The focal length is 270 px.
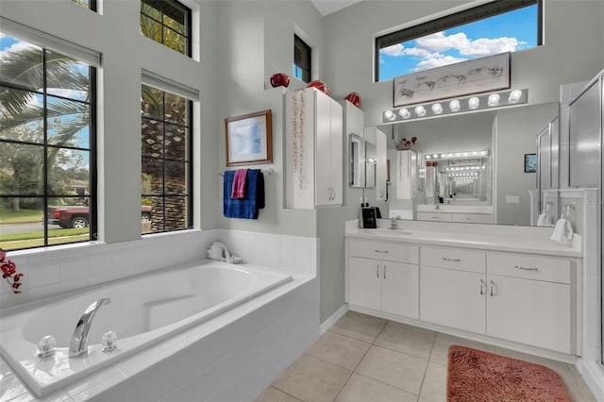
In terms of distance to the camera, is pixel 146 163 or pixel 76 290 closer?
pixel 76 290

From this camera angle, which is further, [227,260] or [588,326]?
[227,260]

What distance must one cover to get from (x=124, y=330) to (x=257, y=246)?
1173 mm

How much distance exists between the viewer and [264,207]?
2.53 meters

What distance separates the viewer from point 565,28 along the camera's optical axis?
2.23 meters

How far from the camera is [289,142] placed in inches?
94.5

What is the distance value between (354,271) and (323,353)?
836mm

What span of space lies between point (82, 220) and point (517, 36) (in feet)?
13.0

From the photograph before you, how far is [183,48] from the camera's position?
268cm

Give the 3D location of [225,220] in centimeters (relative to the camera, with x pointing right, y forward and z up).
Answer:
(-81, 283, -20)

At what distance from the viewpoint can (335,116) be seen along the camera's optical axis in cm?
258

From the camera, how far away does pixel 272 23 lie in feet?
8.47

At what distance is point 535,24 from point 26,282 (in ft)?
14.2

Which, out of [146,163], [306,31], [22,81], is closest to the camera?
[22,81]

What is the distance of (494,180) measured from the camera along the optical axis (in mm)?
2473

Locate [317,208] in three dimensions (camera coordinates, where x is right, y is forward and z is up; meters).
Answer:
(0.13, 2.31, -0.06)

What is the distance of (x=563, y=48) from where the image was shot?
2.24 m

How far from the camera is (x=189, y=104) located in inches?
106

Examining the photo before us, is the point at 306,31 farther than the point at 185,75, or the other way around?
the point at 306,31

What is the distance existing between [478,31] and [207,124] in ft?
9.15

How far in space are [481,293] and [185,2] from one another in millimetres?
3694

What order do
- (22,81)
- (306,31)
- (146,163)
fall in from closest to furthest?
(22,81), (146,163), (306,31)

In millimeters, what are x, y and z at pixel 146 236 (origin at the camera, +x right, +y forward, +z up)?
(-1308, 2270, -298)
